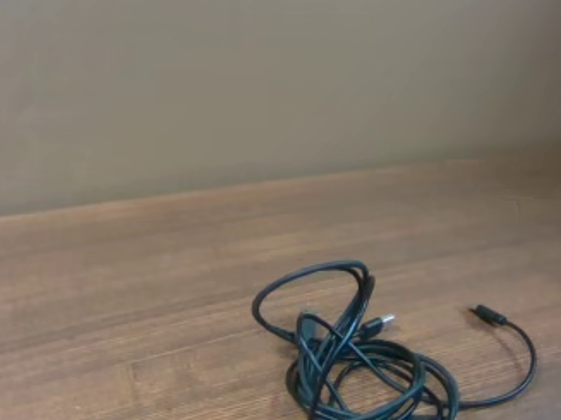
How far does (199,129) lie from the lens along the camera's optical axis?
645 millimetres

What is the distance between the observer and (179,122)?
63.1cm

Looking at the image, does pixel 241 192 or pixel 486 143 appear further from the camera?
pixel 486 143

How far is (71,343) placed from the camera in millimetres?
389

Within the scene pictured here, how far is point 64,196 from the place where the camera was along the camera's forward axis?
2.001 feet

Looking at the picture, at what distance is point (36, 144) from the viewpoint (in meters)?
0.577

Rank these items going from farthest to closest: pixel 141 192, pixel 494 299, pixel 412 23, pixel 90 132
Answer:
1. pixel 412 23
2. pixel 141 192
3. pixel 90 132
4. pixel 494 299

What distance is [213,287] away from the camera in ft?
1.525

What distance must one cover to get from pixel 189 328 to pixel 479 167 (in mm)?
505

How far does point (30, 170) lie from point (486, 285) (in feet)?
1.533

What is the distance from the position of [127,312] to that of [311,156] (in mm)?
363

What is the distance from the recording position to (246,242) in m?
0.538

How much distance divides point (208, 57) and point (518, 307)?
15.77 inches

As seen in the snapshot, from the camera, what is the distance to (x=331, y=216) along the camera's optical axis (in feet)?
1.960

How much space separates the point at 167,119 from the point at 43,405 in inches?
14.37

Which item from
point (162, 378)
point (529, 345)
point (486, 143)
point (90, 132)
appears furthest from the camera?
point (486, 143)

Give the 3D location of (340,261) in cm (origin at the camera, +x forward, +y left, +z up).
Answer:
(49.4, -5.3, -4.6)

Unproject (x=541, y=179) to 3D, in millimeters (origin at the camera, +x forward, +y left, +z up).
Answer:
(725, -335, 39)

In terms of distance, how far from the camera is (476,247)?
0.546 metres

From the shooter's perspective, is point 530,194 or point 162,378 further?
point 530,194

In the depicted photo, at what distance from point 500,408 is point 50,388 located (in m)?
0.288

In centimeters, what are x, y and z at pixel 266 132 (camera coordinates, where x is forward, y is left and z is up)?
(67.9, 1.7, 9.2)

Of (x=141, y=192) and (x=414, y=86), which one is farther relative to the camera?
(x=414, y=86)
